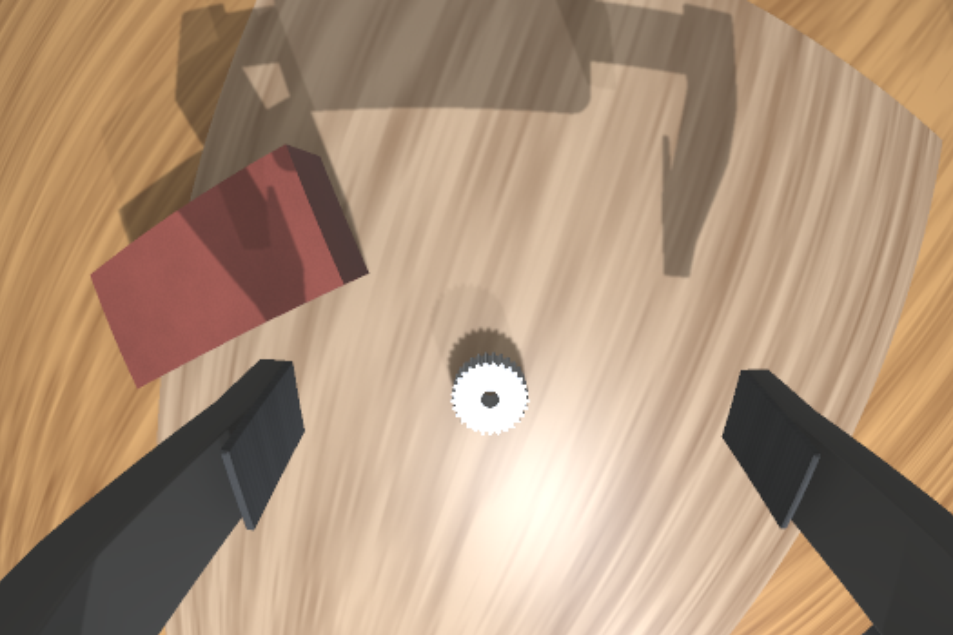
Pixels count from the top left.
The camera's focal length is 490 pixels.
The left-right offset of the block with respect to the end effector is 3 inches to the left.
Depth-wise, along the approach, the block lies in front of the fingers by 1 inch.
In the pointing direction, the distance still to close between the jaws and the spot at pixel (x=930, y=64) is 3 inches.
Measured against the claw, the spot at pixel (x=930, y=64) lies right.
